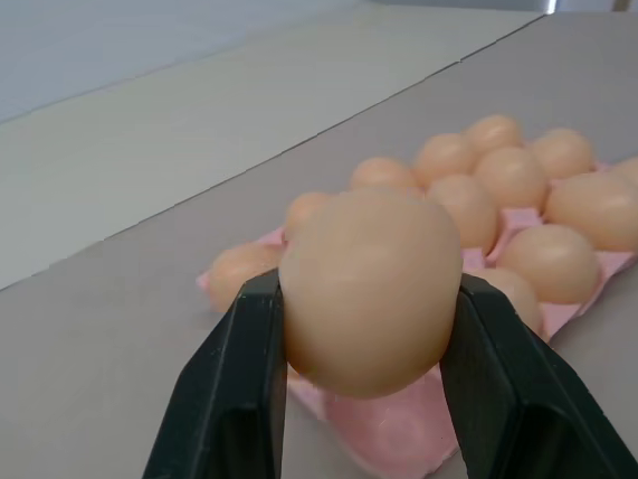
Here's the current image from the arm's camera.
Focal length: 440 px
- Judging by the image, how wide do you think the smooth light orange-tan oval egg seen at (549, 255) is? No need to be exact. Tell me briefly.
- Somewhere near 4 centimeters.
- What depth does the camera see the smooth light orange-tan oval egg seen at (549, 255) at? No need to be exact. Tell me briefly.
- Depth: 18 centimeters.
